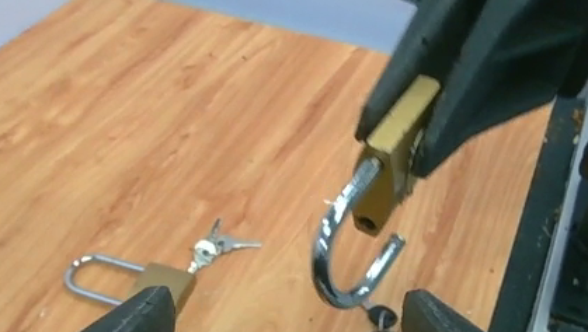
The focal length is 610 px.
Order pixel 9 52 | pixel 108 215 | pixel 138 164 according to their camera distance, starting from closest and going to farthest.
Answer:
pixel 108 215
pixel 138 164
pixel 9 52

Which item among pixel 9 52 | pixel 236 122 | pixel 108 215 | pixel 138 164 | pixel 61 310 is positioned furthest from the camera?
pixel 9 52

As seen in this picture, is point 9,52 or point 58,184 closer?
point 58,184

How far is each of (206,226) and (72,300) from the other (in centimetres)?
14.2

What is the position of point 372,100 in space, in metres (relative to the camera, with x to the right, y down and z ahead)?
(0.021, -0.018, 0.167)

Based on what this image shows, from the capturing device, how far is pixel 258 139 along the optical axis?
68.8 centimetres

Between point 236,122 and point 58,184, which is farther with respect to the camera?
point 236,122

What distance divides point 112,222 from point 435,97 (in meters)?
0.482

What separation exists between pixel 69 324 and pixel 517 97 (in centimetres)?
43.2

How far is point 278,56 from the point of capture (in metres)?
0.817

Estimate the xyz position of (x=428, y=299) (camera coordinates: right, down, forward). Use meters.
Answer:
(0.029, 0.029, 0.129)

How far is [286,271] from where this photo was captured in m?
0.547

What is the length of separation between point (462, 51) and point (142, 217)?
1.580ft

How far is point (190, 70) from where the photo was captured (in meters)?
0.793

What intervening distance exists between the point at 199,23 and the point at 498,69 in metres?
0.754

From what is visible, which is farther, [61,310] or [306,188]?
[306,188]

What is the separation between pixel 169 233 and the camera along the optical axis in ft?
1.904

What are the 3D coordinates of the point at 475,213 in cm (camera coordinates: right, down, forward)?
(17.9, 4.8, 60.3)

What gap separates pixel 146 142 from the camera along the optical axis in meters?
0.684

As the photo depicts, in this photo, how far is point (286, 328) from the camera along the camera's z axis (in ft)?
1.643

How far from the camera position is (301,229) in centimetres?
58.5

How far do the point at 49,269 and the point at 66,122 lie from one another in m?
0.224

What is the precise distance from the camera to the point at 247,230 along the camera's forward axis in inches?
22.95
